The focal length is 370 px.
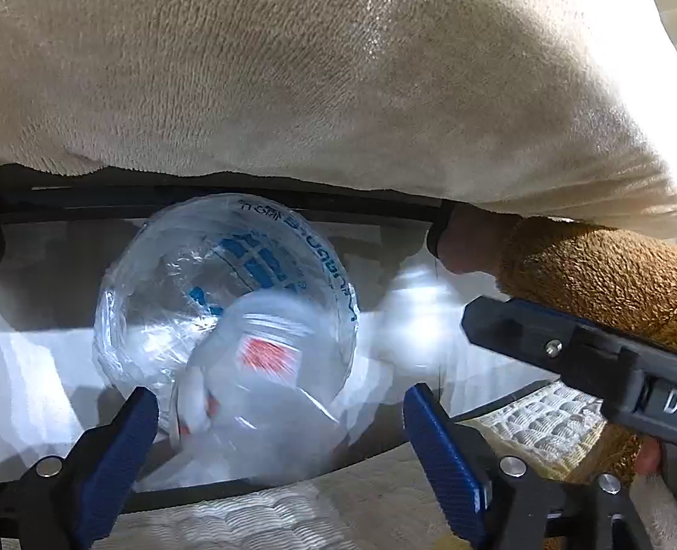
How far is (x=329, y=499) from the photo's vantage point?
35.1 cm

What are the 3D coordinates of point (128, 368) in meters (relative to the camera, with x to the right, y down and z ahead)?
(-0.184, 0.082, 0.285)

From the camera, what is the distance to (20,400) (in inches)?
12.64

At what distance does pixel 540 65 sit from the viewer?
99 mm

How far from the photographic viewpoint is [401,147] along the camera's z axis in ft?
0.514

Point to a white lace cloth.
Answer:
(233, 546)

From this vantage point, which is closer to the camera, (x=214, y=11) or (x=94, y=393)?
(x=214, y=11)

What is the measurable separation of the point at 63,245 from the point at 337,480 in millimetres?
438

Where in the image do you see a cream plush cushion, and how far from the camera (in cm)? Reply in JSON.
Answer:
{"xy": [251, 44], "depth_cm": 8.3}

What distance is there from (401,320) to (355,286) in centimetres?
10.3

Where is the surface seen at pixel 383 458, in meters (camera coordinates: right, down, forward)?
(0.064, 0.233, 0.438)

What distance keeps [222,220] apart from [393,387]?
384 millimetres

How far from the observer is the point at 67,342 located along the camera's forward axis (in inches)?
14.22

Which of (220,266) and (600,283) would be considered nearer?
(600,283)

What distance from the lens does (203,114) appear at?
11.2 centimetres

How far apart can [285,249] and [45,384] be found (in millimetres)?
348

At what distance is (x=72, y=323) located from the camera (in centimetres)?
36.6

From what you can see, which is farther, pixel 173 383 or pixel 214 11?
pixel 173 383

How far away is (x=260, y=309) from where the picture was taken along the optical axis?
45.0 centimetres
